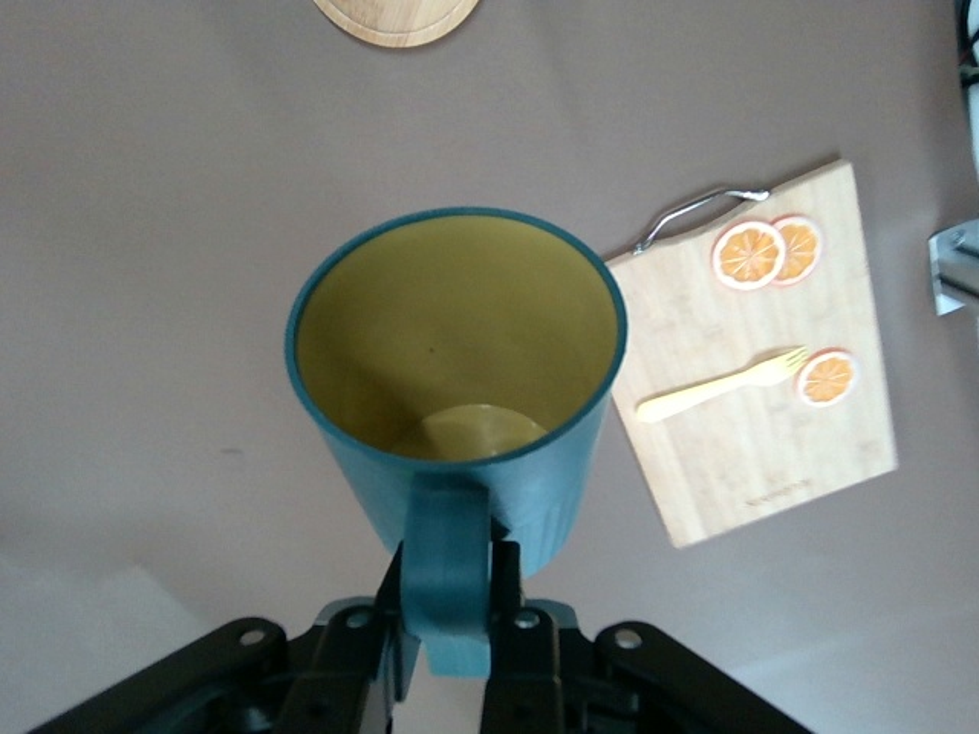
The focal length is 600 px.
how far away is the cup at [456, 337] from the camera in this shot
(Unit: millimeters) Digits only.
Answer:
196
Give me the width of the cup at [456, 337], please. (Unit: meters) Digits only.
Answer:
0.069
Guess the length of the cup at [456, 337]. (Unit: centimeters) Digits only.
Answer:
10.6
